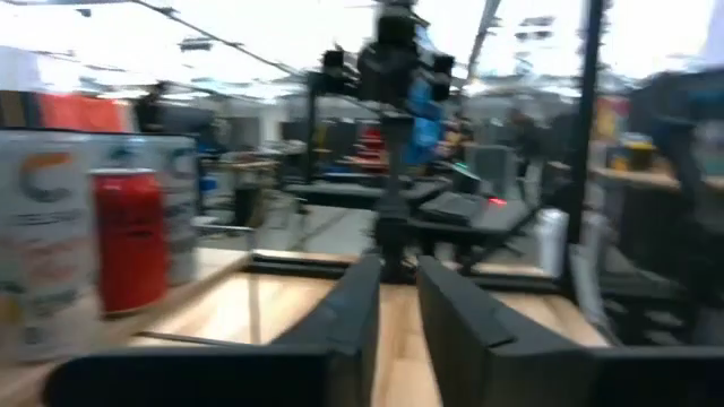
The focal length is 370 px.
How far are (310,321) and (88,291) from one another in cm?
27.5

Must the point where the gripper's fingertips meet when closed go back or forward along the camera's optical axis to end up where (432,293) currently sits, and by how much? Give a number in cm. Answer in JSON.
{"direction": "back", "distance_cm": 2.4}

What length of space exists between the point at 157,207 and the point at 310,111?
99.2 cm

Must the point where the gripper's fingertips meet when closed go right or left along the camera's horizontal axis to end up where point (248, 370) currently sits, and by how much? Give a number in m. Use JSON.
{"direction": "left", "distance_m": 0.021}

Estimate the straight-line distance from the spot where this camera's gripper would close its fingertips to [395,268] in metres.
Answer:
0.697

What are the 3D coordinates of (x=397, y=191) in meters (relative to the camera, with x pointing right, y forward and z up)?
(0.072, 0.812, 0.034)

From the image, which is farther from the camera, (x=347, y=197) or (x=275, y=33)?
(x=275, y=33)

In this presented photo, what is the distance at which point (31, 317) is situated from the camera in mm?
234

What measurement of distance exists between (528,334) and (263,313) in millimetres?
640

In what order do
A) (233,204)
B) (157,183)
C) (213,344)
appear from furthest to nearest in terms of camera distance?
(233,204), (213,344), (157,183)

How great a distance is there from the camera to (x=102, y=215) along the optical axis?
11.33 inches

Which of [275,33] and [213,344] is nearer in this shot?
[213,344]

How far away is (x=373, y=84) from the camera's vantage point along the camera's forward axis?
1.490 ft

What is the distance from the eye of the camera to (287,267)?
83.9 cm

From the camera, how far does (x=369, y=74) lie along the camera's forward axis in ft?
1.502

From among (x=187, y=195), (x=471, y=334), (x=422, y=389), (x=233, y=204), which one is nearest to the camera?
(x=471, y=334)

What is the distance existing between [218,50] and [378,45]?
4.546 metres

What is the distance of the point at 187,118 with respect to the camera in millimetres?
3935

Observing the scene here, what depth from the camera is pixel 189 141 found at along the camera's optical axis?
38.2 centimetres

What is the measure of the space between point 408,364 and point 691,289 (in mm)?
598

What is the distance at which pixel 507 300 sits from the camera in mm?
715

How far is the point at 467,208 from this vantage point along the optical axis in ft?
4.084

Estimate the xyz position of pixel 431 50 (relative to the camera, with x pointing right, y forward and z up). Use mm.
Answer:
(88, 487, 209)

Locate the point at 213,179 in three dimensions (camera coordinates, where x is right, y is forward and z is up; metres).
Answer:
(-1.903, 4.576, 0.346)

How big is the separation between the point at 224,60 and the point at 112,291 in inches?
185.77

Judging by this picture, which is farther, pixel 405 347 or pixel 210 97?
pixel 210 97

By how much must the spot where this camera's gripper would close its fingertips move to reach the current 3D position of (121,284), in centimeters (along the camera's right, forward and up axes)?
(-21.4, 19.4, -4.6)
